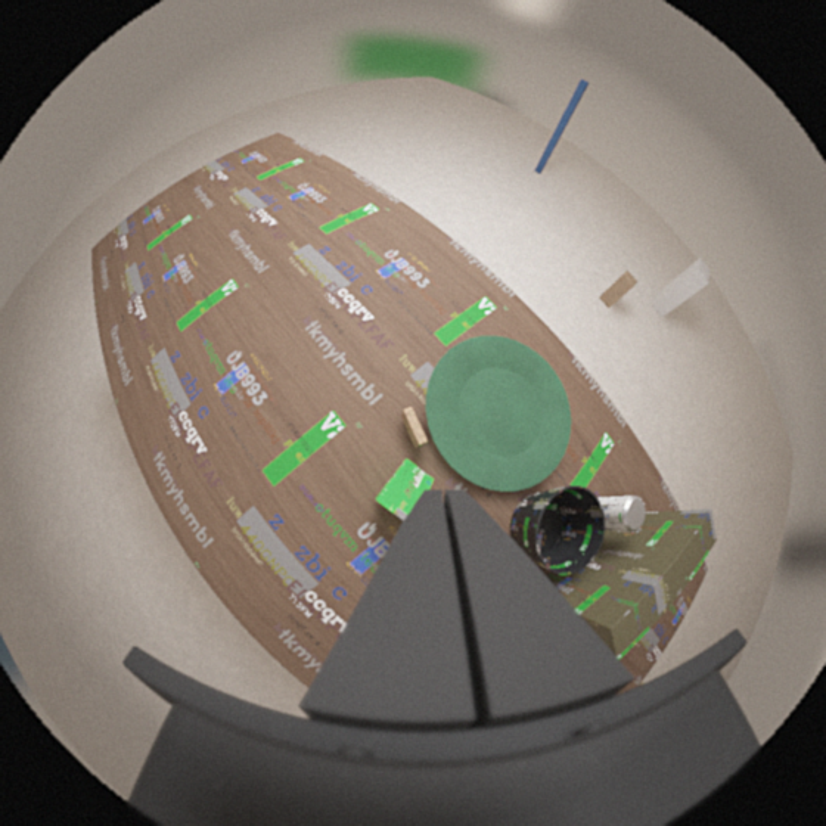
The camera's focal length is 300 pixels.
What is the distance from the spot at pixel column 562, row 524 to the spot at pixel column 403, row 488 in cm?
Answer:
29.2
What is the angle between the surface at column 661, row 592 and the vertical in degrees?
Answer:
89
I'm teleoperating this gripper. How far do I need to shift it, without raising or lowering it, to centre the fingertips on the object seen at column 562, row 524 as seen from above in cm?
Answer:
25.0
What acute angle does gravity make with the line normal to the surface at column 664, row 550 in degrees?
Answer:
90
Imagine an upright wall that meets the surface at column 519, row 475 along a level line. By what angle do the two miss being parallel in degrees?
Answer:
78
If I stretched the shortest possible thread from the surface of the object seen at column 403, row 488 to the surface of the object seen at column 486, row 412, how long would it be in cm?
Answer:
3.4
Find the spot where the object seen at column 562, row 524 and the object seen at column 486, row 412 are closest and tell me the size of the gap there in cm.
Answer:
1.4
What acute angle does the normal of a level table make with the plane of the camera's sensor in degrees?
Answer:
73
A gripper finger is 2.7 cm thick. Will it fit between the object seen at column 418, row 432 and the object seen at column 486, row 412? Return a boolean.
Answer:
False
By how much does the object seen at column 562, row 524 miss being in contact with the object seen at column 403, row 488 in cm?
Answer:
14.0
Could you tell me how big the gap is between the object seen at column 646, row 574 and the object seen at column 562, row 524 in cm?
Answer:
2.6
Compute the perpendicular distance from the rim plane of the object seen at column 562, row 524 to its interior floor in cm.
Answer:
9.6
